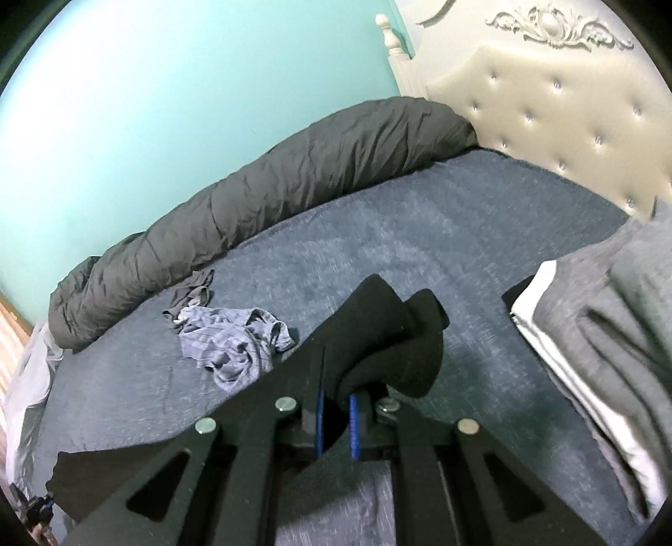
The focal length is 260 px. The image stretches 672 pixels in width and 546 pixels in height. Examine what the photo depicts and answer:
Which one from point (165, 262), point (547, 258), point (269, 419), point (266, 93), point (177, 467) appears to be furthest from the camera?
point (266, 93)

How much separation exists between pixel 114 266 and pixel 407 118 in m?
1.023

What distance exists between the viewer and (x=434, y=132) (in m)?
0.562

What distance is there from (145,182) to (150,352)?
0.718 metres

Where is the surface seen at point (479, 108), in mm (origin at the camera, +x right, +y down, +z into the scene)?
(398, -504, 509)

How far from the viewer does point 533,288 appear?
23.2 centimetres

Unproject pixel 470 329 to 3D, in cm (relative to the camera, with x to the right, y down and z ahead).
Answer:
(17.5, 5.2, 30.5)

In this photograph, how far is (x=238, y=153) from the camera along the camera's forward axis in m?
0.837

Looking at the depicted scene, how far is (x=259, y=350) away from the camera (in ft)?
1.168

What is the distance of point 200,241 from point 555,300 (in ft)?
2.482

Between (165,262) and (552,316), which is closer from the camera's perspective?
(552,316)

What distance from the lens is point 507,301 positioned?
0.264 meters

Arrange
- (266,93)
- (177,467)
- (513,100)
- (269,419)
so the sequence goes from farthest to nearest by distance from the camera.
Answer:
(266,93) → (513,100) → (269,419) → (177,467)

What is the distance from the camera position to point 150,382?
42.4cm

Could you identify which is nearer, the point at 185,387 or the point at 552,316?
the point at 552,316

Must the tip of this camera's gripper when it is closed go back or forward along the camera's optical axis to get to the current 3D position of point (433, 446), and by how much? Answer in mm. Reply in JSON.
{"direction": "back", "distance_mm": 73}

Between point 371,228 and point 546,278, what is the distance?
1.239ft

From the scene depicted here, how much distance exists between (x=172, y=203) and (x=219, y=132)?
0.338 meters

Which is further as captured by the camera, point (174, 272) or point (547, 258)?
point (174, 272)

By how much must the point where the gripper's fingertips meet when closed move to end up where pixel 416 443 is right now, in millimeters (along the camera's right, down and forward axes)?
(20, 4, -71)

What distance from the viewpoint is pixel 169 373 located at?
16.92 inches

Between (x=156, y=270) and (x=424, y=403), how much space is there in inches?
29.73

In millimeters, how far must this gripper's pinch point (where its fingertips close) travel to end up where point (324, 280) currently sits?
350

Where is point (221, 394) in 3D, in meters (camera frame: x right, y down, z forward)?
(-0.182, 0.166, 0.361)

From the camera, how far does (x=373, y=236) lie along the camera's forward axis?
0.517m

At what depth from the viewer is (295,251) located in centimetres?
57.6

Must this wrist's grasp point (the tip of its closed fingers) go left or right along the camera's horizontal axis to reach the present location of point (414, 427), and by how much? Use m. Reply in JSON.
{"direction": "right", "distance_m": 0.022}
